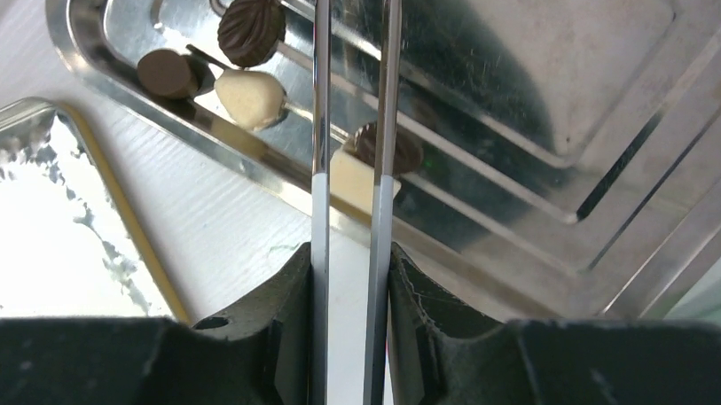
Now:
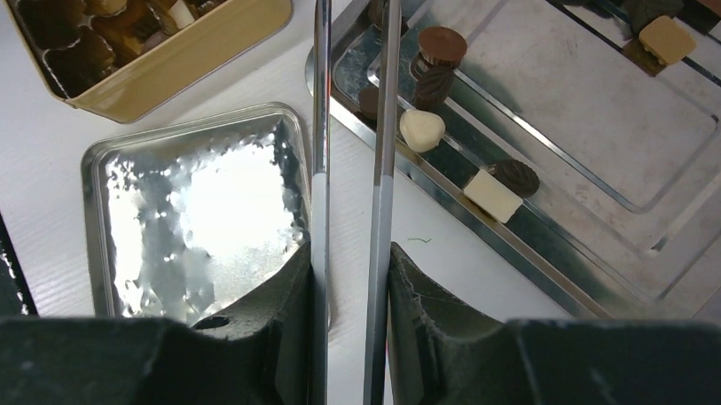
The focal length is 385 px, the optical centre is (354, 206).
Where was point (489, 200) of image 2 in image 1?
[354, 191]
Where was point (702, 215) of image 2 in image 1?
[646, 154]
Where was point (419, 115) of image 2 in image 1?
[232, 86]
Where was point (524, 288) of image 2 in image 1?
hidden
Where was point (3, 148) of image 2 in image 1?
out of view
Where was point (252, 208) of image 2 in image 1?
[66, 245]
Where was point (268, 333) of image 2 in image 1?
on the gripper
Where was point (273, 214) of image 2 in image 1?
[94, 247]
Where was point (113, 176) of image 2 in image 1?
out of view
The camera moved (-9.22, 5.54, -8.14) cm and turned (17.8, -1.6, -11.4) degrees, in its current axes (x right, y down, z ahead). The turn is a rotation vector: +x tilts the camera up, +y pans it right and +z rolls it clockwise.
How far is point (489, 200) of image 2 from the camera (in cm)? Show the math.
Match in image 1: (354, 191)
Lens distortion: small
Corrected for the turn = (354, 191) rotated by (-17.8, 1.6, 11.4) degrees = (356, 314)
Disparity in x = 356 - 489 = -133 px
Pixels from centre = 356 - 354 = 2 px
Depth = (focal length * move right - pixels from centre * move ahead) / disparity = (385 * (-9.22) - 2 * (-8.14)) / (-133) = (-3549.7 - (-16.28)) / (-133) = -3533.42 / (-133) = 26.6 cm
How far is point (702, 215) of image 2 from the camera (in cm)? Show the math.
Match in image 1: (646, 154)
Lens distortion: small
Corrected for the turn = (646, 154) rotated by (-17.8, 1.6, 11.4) degrees = (665, 338)
Disparity in y = 338 - 215 = 123 px
Pixels from centre = 338 - 206 = 132 px
Depth = (focal length * move down - pixels from centre * move ahead) / disparity = (385 * 5.54 - 132 * (-8.14)) / 123 = (2132.9 - (-1074.48)) / 123 = 3207.38 / 123 = 26.1 cm
